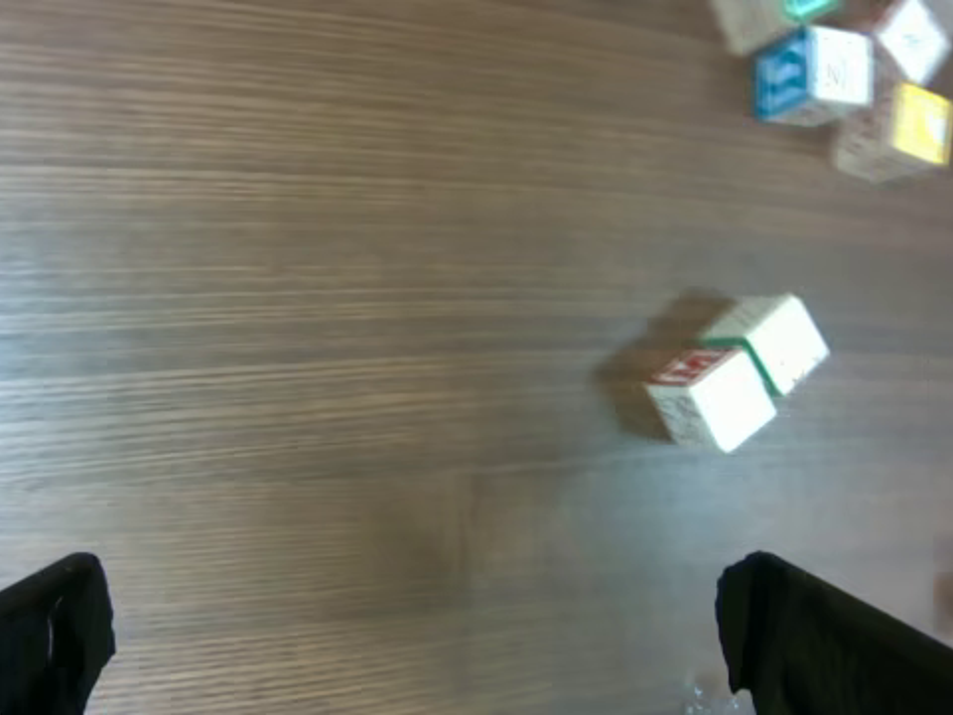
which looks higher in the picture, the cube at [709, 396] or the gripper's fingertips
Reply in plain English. In the picture, the cube at [709, 396] appears higher than the gripper's fingertips.
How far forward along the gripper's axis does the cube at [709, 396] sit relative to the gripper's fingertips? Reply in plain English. 14.2 centimeters more.
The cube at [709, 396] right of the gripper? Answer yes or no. Yes.
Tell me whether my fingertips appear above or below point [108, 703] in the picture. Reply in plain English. In the picture, the fingertips are above point [108, 703].
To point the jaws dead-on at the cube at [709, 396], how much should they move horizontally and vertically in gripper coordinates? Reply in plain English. The gripper should go 10.7 centimeters right and 4.7 centimeters down.
